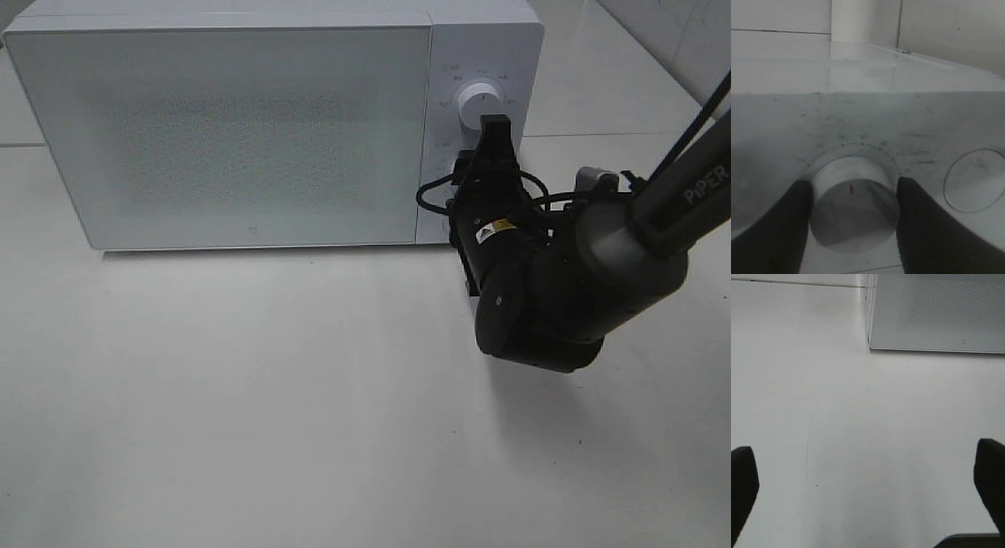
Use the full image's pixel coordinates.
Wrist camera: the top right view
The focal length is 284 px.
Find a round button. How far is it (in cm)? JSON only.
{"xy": [977, 179], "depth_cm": 14.1}
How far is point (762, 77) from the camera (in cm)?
13.6
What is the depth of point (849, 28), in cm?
64.9
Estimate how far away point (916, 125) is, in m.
0.124
